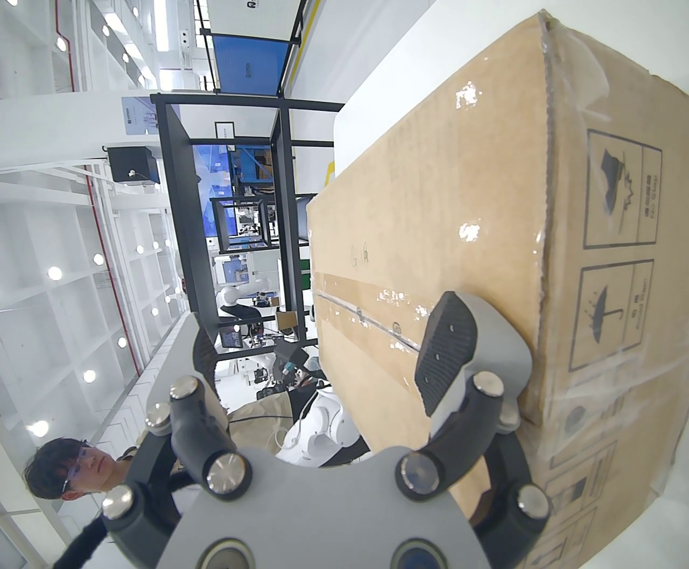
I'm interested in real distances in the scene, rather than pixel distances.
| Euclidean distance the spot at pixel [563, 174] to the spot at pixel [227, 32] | 3.90 m. |
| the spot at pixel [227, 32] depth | 2.55 m. |
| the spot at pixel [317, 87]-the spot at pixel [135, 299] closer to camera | The spot at pixel [317, 87]. |
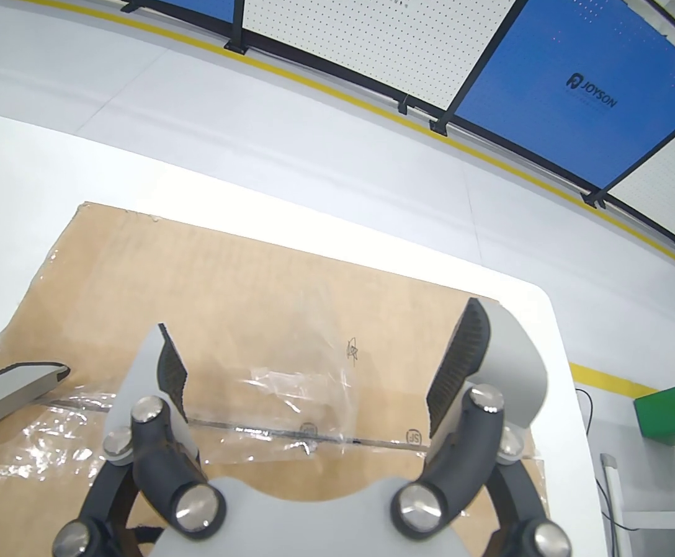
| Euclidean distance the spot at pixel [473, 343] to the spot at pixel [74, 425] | 0.17 m. |
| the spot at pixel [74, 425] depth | 0.12 m. |
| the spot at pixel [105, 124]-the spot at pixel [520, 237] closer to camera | The spot at pixel [105, 124]. |
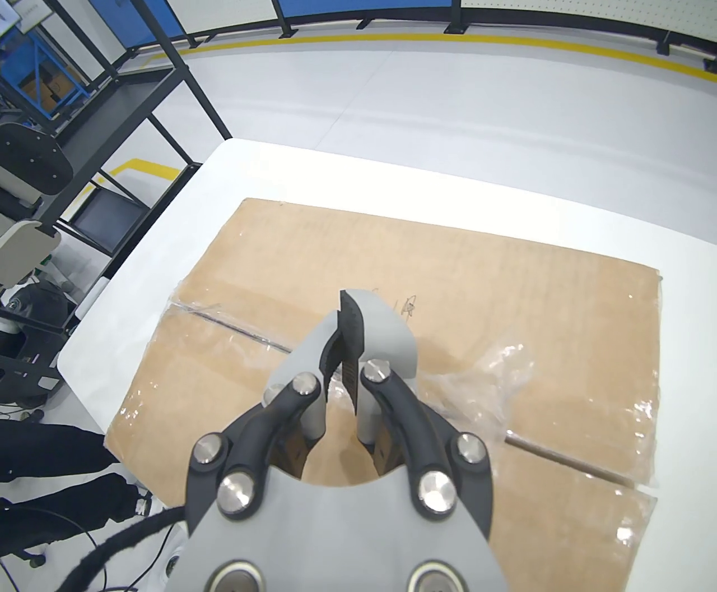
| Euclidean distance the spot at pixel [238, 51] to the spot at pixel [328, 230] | 3.32 m. |
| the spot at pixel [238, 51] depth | 2.36 m. |
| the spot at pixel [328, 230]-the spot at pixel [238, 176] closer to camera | The spot at pixel [328, 230]. |
